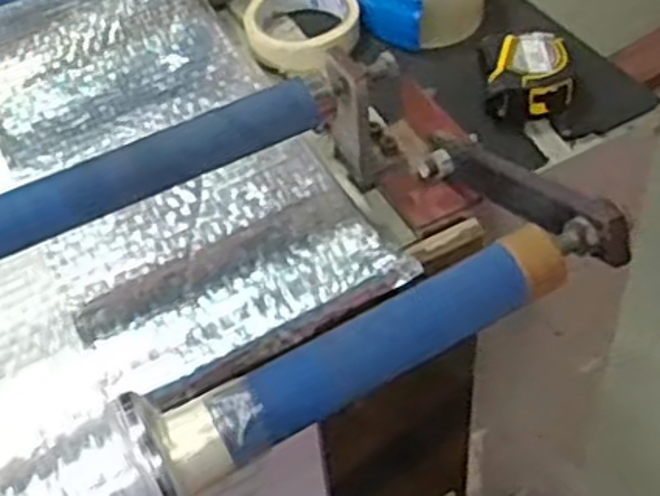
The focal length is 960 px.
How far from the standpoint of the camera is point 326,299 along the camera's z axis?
0.62 metres

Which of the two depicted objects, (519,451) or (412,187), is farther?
(519,451)

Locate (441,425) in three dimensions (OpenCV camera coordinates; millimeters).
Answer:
(97, 153, 851)

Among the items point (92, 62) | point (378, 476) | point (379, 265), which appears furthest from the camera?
point (378, 476)

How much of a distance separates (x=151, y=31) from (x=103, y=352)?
319mm

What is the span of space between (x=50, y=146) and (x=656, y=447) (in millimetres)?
931

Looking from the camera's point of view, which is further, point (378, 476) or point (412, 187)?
point (378, 476)

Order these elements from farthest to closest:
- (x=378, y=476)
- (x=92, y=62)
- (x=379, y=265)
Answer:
1. (x=378, y=476)
2. (x=92, y=62)
3. (x=379, y=265)

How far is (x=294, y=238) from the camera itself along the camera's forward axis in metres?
0.64

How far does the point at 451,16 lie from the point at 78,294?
0.37 meters

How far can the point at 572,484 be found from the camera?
1.06 m

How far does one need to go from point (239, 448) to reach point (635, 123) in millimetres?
399

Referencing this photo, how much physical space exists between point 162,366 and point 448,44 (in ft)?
1.17

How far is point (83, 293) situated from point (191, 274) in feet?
0.23

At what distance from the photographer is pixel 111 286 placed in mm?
625

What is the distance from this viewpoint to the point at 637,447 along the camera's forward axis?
51.91 inches

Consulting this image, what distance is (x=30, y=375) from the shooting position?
597mm

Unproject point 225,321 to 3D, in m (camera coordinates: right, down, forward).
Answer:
(-0.066, 0.045, 0.607)

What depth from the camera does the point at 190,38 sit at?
0.79 m

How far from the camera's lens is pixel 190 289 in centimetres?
62.0

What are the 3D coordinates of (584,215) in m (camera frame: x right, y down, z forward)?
(0.136, -0.018, 0.517)

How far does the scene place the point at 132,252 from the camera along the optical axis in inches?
25.28

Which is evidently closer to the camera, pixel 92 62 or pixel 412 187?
pixel 412 187
